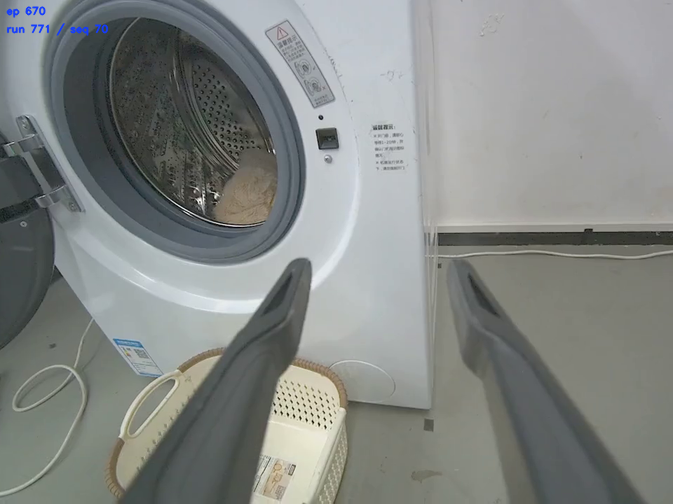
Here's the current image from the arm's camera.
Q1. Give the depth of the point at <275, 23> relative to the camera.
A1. About 0.317 meters.

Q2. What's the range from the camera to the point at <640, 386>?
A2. About 0.539 meters.

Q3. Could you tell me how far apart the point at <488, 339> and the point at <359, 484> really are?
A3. About 0.550 meters.

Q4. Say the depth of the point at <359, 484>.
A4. About 0.516 meters.

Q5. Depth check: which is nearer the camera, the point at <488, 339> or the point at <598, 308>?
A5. The point at <488, 339>.

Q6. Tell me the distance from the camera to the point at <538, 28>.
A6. About 0.642 meters.

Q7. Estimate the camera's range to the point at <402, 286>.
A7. About 0.424 meters.

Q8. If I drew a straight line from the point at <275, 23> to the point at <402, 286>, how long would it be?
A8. About 0.308 meters.

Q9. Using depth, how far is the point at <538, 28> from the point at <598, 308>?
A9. About 0.602 meters.

